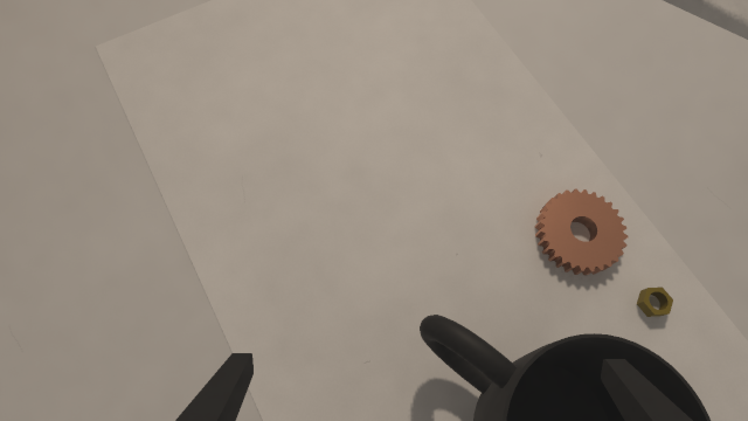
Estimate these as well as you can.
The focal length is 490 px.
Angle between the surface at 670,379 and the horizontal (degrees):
88
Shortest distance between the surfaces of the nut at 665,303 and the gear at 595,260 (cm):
1.8
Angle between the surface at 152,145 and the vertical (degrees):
90
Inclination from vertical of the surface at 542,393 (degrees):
90
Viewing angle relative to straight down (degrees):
21
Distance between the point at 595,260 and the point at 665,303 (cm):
3.8
